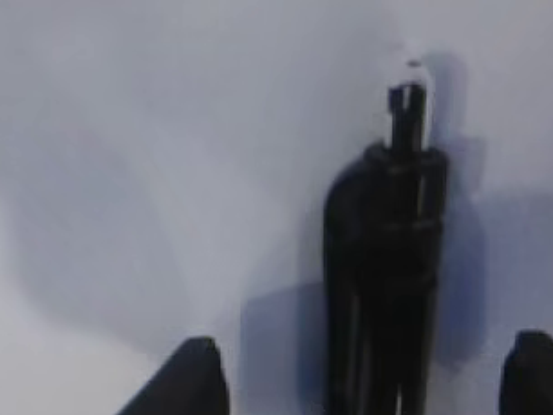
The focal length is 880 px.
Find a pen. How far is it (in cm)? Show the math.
Position in the image: (382, 320)
Edge pixels: (325, 356), (429, 365)
Span in pixels = sqrt((429 - 325)^2 + (365 - 356)^2) = 104 px
Actual span: about 1.5 cm
Depth = focal length * actual span / span in pixels = 880 * 1.5 / 104 = 12.7 cm
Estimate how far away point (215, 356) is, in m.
0.110
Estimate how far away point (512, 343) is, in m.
0.130
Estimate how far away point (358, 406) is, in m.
0.123
